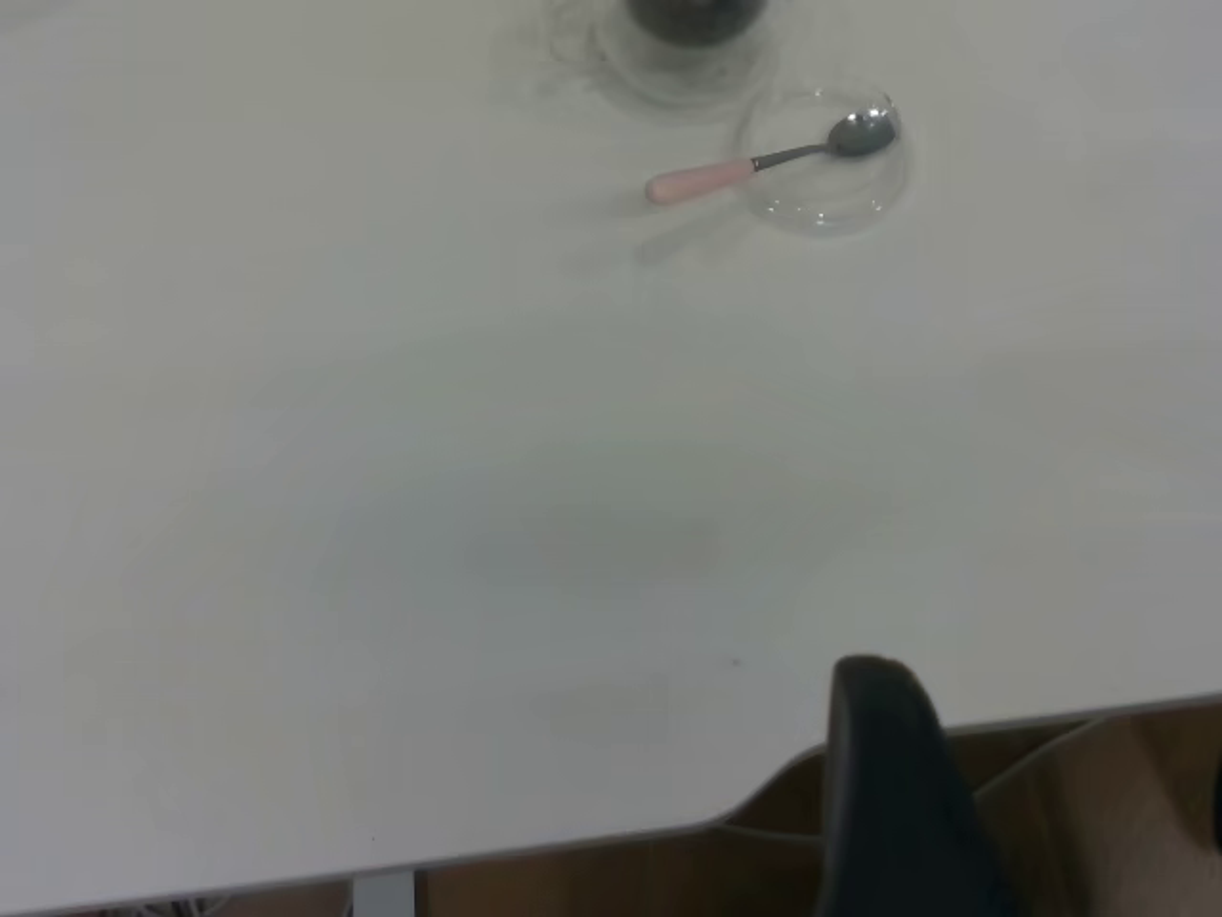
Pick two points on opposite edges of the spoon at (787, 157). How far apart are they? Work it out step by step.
Actual span ≈ 13.0 cm
Opposite edges: (652, 201), (893, 123)
Span in pixels = √((893 - 652)² + (201 - 123)²) = 253 px
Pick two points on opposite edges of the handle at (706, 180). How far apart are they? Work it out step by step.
Actual span ≈ 5.5 cm
Opposite edges: (645, 193), (752, 172)
Span in pixels = √((752 - 645)² + (193 - 172)²) = 109 px
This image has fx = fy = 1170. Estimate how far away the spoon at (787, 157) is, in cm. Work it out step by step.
Distance from the camera = focal length × actual span / span in pixels = 1170 × 13.0 / 253 = 60.1 cm
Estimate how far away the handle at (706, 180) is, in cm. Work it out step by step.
Distance from the camera = focal length × actual span / span in pixels = 1170 × 5.5 / 109 = 59.0 cm
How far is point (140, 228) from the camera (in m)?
0.57
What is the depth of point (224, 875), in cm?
44.8
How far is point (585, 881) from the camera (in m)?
1.39
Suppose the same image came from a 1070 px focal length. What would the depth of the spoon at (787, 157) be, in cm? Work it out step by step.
Distance from the camera = focal length × actual span / span in pixels = 1070 × 13.0 / 253 = 55.0 cm
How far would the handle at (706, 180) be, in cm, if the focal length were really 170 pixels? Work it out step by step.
Distance from the camera = focal length × actual span / span in pixels = 170 × 5.5 / 109 = 8.6 cm
